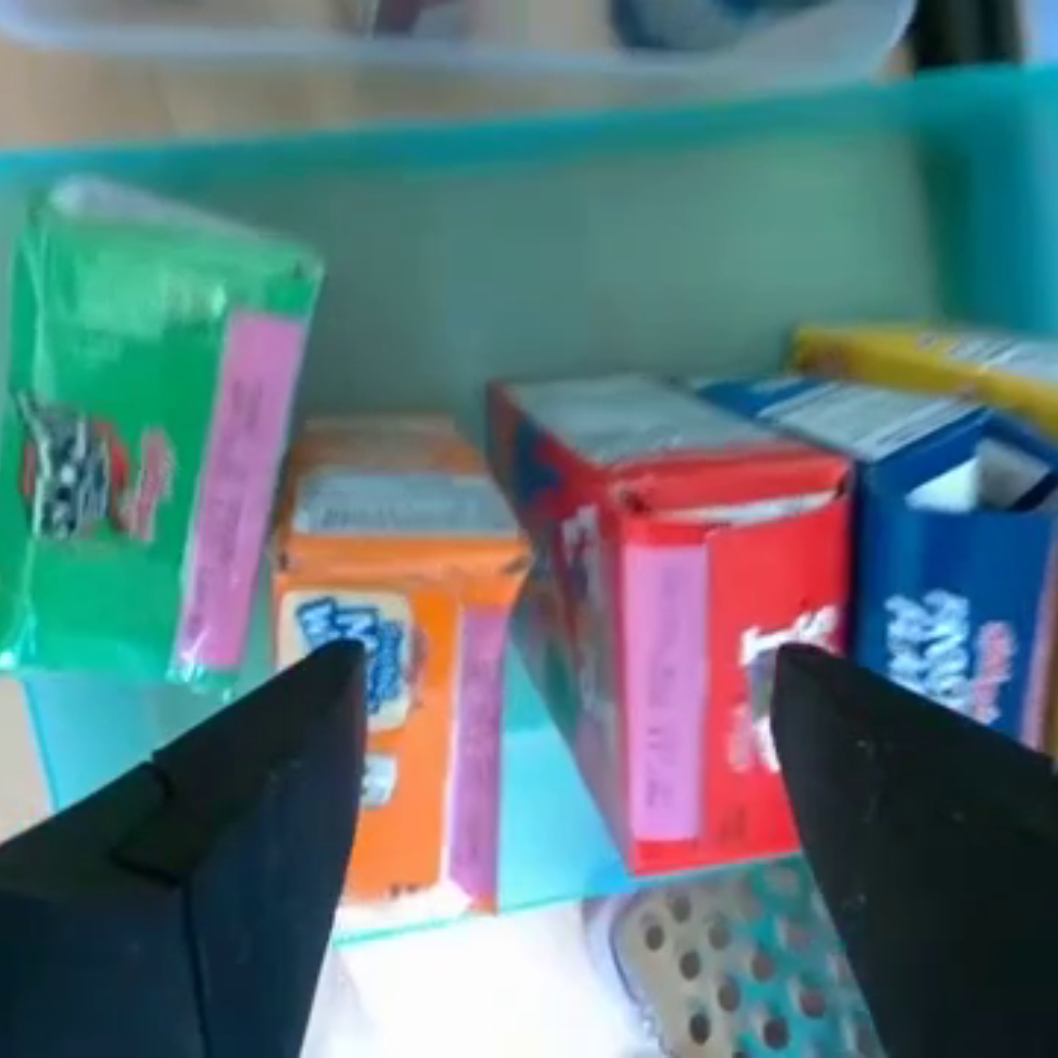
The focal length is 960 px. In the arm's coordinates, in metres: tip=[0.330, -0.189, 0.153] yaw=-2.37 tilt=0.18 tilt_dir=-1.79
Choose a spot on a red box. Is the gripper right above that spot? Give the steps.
Red box: at (680, 504)
Going straight down, the gripper lands at: (514, 571)
Error right in the image ≈ 0.027 m
Error up in the image ≈ 0.009 m
Image right, in the arm's axes = (cos(yaw), sin(yaw)) = (cos(-2.37), sin(-2.37)) = (-0.717, -0.697)
Image up, in the arm's axes = (-sin(yaw), cos(yaw)) = (0.697, -0.717)
Move = error right * image right + error up * image up = 0.027 * (-0.717, -0.697) + 0.009 * (0.697, -0.717) = (-0.013, -0.025) m
New position = tip + move = (0.330, -0.189) + (-0.013, -0.025) = (0.317, -0.214) m
Length of the move = sqrt((-0.013)^2 + (-0.025)^2) = 0.028 m
Lined up (within 0.02 m)? 0.028 >= 0.02, so no
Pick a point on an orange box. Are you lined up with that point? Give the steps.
Orange box: at (407, 559)
Going straight down, the gripper lands at: (514, 571)
Error right in the image ≈ -0.017 m
Error up in the image ≈ 0.003 m
Image right, in the arm's axes = (cos(yaw), sin(yaw)) = (cos(-2.37), sin(-2.37)) = (-0.717, -0.697)
Image up, in the arm's axes = (-sin(yaw), cos(yaw)) = (0.697, -0.717)
Move = error right * image right + error up * image up = -0.017 * (-0.717, -0.697) + 0.003 * (0.697, -0.717) = (0.014, 0.010) m
New position = tip + move = (0.330, -0.189) + (0.014, 0.010) = (0.344, -0.179) m
Length of the move = sqrt(0.014^2 + 0.010^2) = 0.017 m
Lined up (within 0.02 m)? 0.017 < 0.02, so yes
